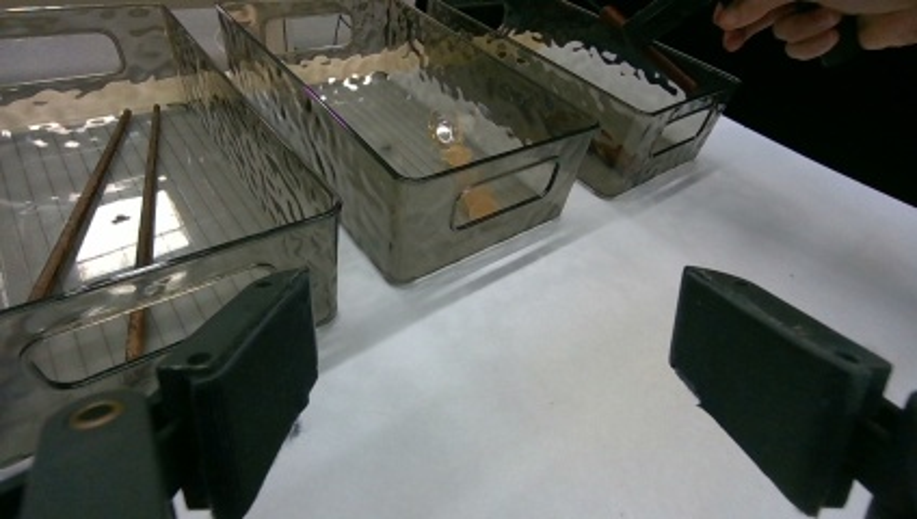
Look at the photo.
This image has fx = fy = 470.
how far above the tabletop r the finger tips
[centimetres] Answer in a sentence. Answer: To bring its tips level with the tabletop, the hand must descend 12.4 cm.
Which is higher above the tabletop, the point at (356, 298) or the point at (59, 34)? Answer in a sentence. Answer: The one that's higher is the point at (59, 34).
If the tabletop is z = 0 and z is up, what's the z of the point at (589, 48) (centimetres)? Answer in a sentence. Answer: Relative to the tabletop, the height of the point at (589, 48) is 4.4 cm.
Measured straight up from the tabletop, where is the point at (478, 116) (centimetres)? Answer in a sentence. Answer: The point at (478, 116) is 2.6 cm above the tabletop.
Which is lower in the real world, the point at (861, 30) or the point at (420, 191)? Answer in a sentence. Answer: The one that's lower is the point at (420, 191).
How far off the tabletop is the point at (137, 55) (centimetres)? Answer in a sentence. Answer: Measured up from the tabletop, the point at (137, 55) is at 4.4 cm.
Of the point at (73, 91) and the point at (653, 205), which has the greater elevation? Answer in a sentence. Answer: Of the point at (73, 91) and the point at (653, 205), the point at (73, 91) is higher.
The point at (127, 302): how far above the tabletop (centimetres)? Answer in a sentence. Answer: Measured up from the tabletop, the point at (127, 302) is at 6.6 cm.
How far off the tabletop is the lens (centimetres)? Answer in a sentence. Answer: The lens's height over the tabletop is 20.6 cm.
